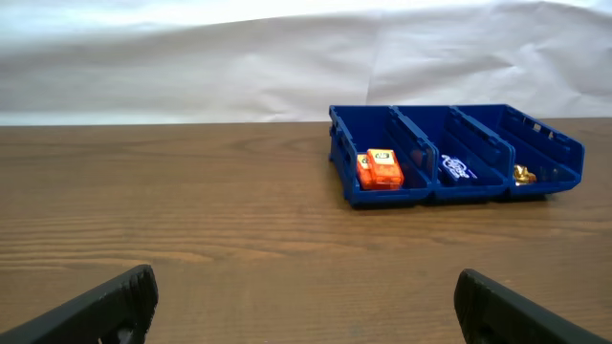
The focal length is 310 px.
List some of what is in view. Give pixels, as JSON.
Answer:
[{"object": "tray", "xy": [449, 158]}]

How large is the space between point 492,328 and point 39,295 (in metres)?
0.350

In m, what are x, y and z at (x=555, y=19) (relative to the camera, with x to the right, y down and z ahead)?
(0.455, -0.273, 0.547)

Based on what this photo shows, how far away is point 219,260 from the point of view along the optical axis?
1.033 feet

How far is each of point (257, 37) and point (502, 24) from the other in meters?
0.430

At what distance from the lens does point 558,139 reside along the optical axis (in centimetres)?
39.8

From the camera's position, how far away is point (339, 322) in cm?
26.2

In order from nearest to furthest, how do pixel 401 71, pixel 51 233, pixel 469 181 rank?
1. pixel 51 233
2. pixel 469 181
3. pixel 401 71

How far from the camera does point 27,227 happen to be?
1.132 ft

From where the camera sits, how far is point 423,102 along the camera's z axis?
60.8cm

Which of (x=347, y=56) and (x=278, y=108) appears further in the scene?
(x=278, y=108)

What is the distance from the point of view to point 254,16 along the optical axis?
1.653ft

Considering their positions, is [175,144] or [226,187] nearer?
[226,187]

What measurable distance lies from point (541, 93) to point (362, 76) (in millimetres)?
381

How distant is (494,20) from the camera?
53.5cm

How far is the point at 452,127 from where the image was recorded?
0.468m

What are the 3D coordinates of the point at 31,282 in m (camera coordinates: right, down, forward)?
(-0.249, 0.102, 0.285)

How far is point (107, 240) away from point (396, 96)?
1.712 ft
